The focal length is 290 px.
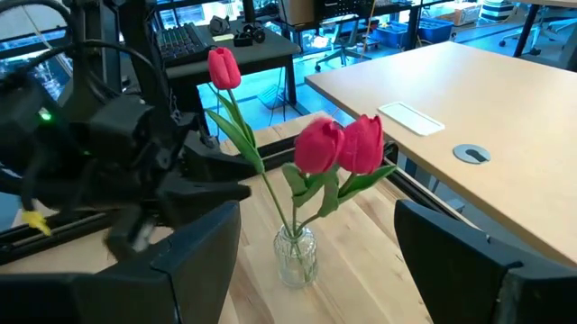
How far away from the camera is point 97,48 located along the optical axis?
31.4 cm

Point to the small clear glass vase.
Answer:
[296, 255]

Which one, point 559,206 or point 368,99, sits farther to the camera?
point 368,99

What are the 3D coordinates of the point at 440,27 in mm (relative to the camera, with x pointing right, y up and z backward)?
(1763, 1626, -3494)

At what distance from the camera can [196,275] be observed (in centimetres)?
6.8

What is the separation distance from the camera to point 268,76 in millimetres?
3426

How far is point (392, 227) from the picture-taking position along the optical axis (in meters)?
0.51

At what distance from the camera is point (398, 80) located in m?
1.01

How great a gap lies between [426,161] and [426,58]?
0.71 metres

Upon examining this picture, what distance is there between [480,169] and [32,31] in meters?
2.92

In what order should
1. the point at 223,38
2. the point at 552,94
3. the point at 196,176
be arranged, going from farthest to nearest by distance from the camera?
the point at 223,38 → the point at 552,94 → the point at 196,176

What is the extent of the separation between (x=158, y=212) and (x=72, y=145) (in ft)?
0.31

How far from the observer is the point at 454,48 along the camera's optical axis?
4.118 ft

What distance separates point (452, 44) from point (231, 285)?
54.39 inches

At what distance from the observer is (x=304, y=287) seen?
43.1 centimetres

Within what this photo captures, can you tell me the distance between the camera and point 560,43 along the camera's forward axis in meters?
3.43

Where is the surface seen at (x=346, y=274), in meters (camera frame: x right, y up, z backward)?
(0.080, -0.170, -0.442)

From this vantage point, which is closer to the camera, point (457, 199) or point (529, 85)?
point (457, 199)
